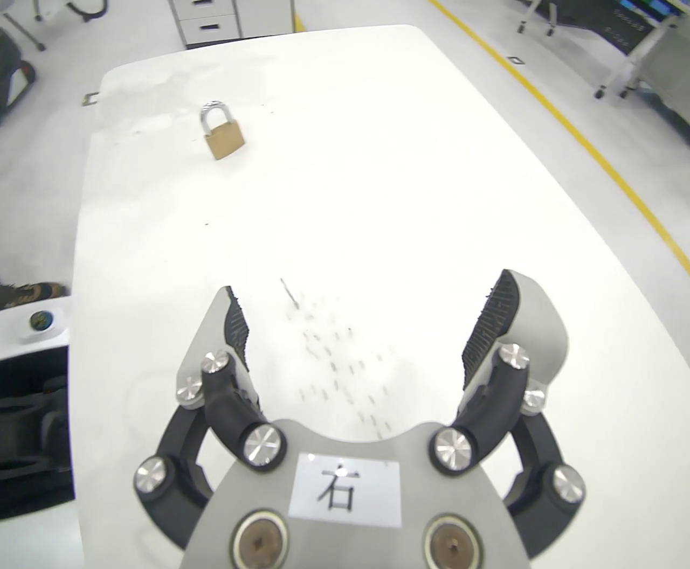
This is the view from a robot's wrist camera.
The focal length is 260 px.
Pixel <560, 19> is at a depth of 239.4 centimeters.
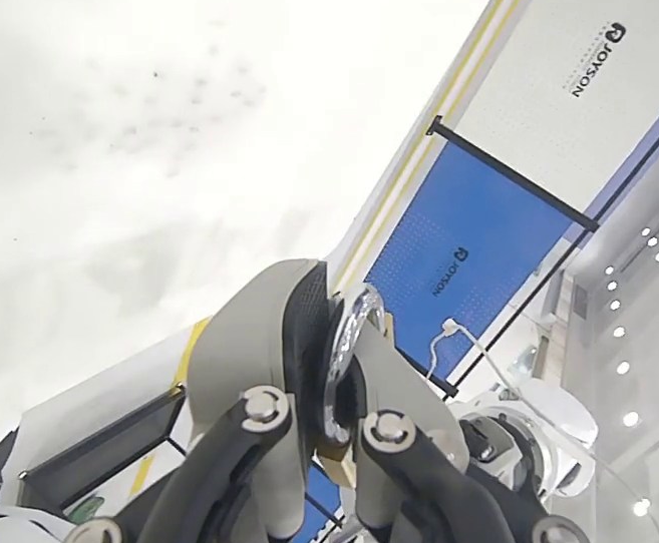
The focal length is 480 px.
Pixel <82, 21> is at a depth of 18.5 centimeters.
